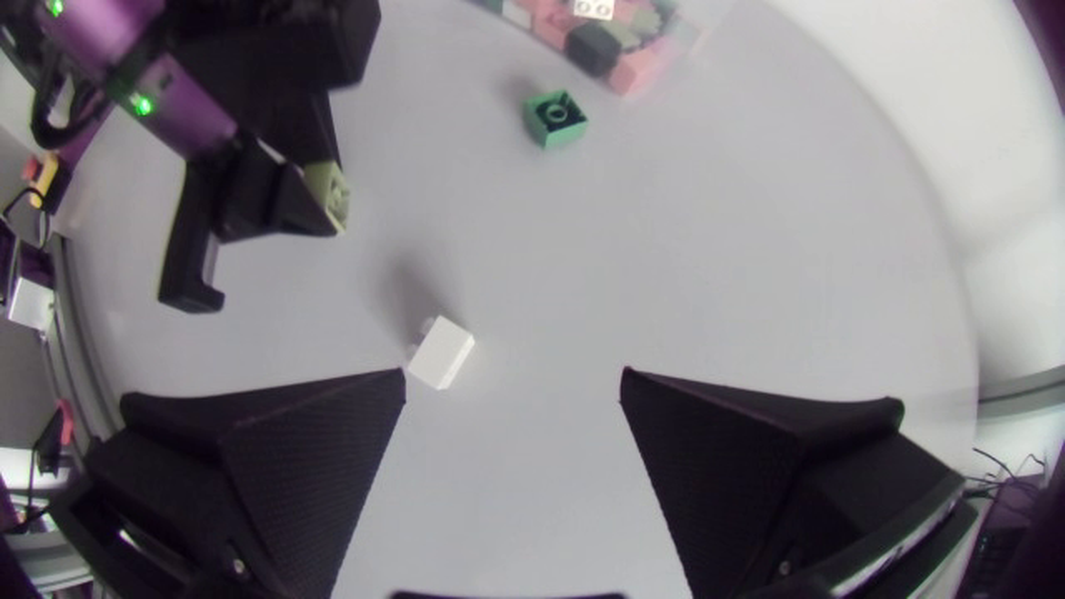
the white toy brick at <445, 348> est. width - 2.2 centimeters
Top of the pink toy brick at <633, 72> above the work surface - 3.5 centimeters
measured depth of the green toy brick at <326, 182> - 18.5 centimeters
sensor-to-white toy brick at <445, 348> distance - 17.7 centimeters
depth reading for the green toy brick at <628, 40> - 23.7 centimeters
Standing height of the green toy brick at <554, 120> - 2.2 centimeters
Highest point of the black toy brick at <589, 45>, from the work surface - 3.6 centimeters
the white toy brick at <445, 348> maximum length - 3.2 centimeters
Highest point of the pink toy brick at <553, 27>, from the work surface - 4.2 centimeters
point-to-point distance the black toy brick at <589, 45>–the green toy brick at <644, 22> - 6.9 centimeters
